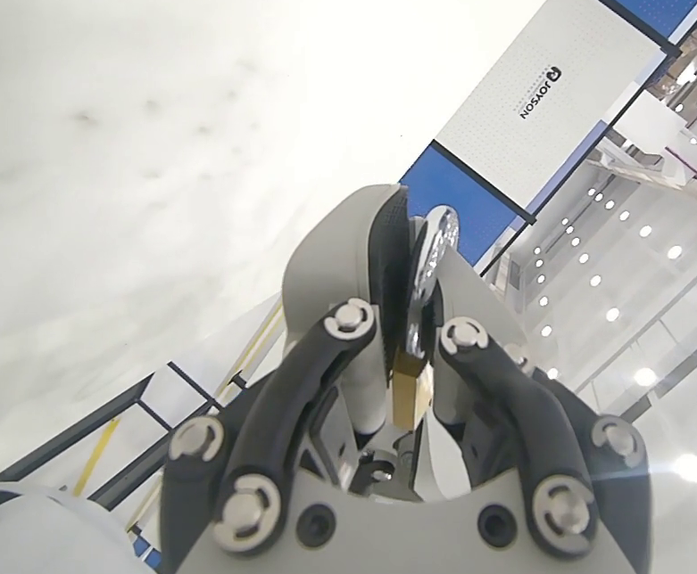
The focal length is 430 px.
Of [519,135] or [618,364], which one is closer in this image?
[519,135]

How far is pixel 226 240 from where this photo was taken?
283 millimetres

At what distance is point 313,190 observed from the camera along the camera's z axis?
1.124ft

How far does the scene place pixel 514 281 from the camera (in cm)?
1314.1

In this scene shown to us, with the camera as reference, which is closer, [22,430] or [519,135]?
[22,430]

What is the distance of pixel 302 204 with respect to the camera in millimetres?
351

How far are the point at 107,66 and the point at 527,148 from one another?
3.103 meters

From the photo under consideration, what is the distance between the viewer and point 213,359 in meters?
3.896

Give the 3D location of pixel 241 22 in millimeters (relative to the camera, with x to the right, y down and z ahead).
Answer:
(-37, -89, 139)

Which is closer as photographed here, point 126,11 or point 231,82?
point 126,11

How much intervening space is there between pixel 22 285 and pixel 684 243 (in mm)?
12139

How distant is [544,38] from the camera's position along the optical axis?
2490 mm

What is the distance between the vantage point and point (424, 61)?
1.007ft

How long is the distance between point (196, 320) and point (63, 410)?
0.106m

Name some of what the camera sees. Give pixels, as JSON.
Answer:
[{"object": "lock", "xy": [409, 393]}]

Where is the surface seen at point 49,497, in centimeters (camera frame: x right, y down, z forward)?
(-32.4, 22.8, 52.2)

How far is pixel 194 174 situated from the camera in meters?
0.192

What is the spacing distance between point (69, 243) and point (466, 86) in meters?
0.480
